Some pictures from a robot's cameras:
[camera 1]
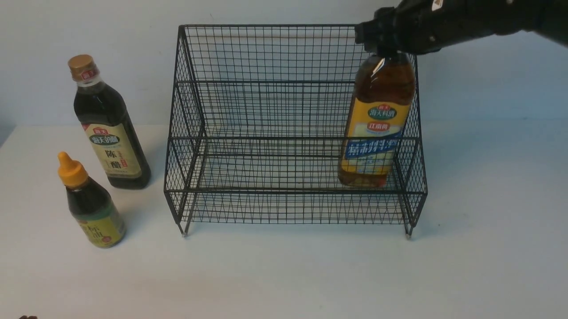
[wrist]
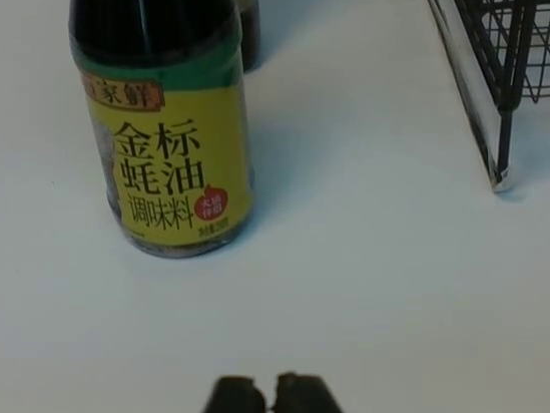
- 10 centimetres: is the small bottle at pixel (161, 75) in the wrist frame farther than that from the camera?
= Yep
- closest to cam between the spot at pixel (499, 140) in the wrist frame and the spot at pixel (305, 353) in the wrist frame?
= spot at pixel (305, 353) in the wrist frame
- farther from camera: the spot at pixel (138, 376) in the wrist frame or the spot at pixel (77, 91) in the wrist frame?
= spot at pixel (77, 91) in the wrist frame
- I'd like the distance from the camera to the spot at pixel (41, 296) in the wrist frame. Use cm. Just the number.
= 32.6
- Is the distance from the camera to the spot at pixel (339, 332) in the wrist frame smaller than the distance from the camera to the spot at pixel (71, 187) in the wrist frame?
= Yep
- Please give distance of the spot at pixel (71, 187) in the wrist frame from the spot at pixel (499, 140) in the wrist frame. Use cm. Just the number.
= 17.4
